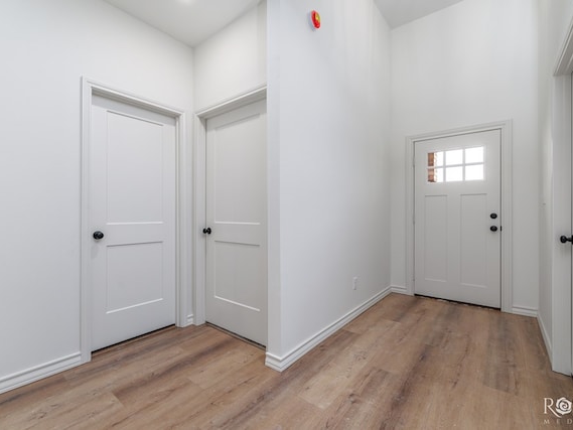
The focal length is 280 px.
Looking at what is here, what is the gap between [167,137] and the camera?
8.40 feet

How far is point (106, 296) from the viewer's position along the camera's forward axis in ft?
7.15

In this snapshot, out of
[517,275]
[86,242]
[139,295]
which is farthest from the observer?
[517,275]

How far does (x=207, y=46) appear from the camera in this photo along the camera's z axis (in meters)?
2.55

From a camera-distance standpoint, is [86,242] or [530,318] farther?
[530,318]

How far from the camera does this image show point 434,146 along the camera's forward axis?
3.32 m

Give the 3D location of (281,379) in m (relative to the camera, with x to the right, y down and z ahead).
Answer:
(-0.03, 1.03, 1.77)

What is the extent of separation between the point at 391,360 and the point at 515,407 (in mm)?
686

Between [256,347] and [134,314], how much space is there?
1058 mm

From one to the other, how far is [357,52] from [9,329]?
3.51 m

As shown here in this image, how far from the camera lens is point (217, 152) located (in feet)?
8.52

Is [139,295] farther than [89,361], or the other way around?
[139,295]

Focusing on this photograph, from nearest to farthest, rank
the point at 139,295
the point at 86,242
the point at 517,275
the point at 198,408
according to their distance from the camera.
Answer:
1. the point at 198,408
2. the point at 86,242
3. the point at 139,295
4. the point at 517,275

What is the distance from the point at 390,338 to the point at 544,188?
1.78m

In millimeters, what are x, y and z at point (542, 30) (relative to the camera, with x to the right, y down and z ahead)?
(2197, -1582, 2405)

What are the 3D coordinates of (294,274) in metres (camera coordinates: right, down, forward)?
(0.06, 0.42, 2.01)

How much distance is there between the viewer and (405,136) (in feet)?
11.6

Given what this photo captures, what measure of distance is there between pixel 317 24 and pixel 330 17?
0.36 meters

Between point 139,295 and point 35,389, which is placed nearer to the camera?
point 35,389

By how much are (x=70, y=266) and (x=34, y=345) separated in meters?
0.50

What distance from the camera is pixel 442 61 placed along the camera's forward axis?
327cm

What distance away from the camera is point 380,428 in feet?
4.49

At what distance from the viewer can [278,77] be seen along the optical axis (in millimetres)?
1875
